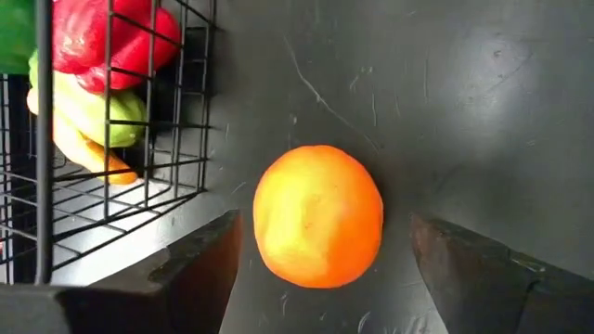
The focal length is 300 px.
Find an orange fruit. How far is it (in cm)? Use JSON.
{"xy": [318, 215], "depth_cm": 12.6}
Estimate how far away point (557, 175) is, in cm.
15.1
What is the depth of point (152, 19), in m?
0.183
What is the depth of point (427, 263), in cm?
9.4
